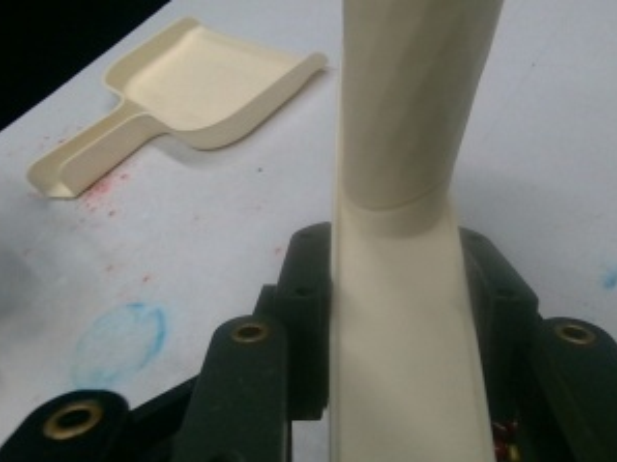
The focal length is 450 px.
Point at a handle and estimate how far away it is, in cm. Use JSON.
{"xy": [65, 172], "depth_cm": 27.9}
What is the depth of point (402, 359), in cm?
8.1
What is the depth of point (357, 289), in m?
0.090
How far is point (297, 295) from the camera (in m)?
0.083
